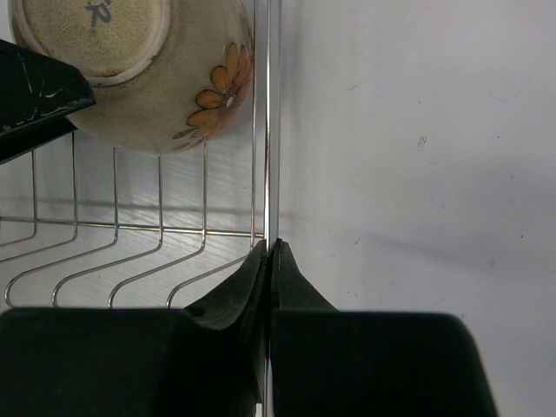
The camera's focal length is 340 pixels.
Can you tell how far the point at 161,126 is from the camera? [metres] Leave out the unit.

0.165

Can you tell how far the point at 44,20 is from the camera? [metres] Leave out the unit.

0.135

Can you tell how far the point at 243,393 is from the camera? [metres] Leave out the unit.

0.069

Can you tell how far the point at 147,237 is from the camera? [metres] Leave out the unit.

0.249

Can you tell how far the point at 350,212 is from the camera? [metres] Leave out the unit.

0.223

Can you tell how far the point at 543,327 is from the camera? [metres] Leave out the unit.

0.216

